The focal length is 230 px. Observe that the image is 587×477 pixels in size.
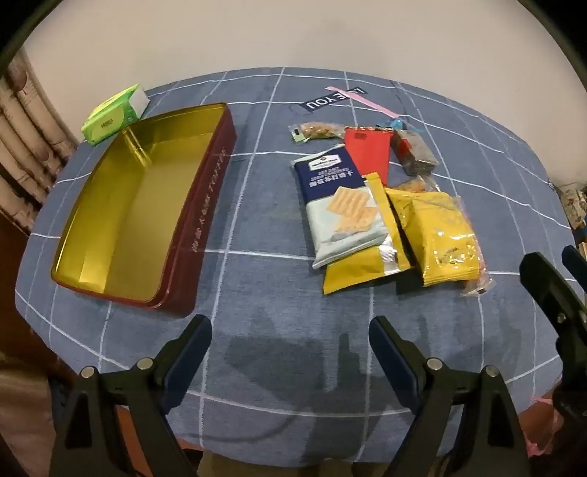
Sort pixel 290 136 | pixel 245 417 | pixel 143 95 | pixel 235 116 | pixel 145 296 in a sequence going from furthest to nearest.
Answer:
1. pixel 143 95
2. pixel 235 116
3. pixel 290 136
4. pixel 145 296
5. pixel 245 417

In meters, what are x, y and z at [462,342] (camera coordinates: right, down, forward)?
(0.158, 0.082, 0.148)

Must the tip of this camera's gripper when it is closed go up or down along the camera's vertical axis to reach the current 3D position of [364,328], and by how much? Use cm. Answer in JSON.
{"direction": "down", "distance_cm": 2.4}

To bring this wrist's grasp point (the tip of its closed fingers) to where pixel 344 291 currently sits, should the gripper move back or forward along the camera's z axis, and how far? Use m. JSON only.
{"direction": "forward", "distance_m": 0.045}

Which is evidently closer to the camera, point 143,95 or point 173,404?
point 173,404

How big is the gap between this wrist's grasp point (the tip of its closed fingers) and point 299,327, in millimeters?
41

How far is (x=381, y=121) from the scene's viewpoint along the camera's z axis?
266mm

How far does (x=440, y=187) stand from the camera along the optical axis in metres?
0.218

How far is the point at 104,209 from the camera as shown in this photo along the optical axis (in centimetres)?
21.9

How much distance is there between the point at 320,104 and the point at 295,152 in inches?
4.92

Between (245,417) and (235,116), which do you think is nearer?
(245,417)

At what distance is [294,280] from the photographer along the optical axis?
0.181 meters

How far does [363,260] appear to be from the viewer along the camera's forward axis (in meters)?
0.161

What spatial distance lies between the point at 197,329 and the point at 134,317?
0.133 metres

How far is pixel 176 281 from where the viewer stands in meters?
0.146

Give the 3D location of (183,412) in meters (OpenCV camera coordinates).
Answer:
(-0.086, 0.130, 0.134)

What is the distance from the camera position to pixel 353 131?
241 millimetres

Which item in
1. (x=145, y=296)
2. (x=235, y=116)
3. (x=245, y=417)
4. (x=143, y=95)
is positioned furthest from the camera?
(x=143, y=95)

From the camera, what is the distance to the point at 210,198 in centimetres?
19.9

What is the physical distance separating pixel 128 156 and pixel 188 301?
259mm

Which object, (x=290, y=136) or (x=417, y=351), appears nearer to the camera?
(x=417, y=351)

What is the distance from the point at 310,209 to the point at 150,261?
0.160m

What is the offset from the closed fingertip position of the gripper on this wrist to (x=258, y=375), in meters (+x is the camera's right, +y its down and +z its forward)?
(-0.023, 0.057, 0.020)

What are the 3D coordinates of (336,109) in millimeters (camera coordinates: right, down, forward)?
(69, -213, 279)

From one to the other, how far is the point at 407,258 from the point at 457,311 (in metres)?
0.079

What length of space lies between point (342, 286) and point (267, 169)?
0.147 metres

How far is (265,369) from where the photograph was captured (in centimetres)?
15.2
